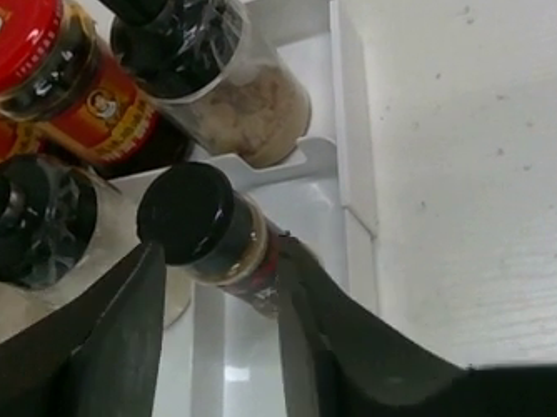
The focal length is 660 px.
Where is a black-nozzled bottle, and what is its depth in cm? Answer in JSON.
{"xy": [47, 226], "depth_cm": 26.6}
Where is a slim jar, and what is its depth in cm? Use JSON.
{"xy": [184, 37], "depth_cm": 28.0}
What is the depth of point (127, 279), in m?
0.116
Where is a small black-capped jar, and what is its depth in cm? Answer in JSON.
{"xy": [214, 234], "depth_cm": 23.5}
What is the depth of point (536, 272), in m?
0.284
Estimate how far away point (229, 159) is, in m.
0.337
